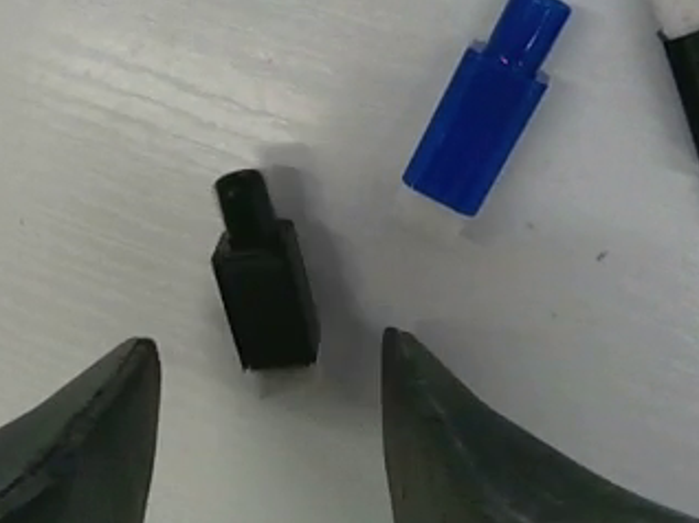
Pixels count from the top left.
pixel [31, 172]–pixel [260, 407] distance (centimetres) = 6.3
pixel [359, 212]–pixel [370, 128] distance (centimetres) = 1.5
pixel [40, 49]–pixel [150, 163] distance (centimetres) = 2.8
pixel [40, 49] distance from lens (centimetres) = 15.1
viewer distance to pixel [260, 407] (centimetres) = 16.8
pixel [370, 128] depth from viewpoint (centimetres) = 14.2
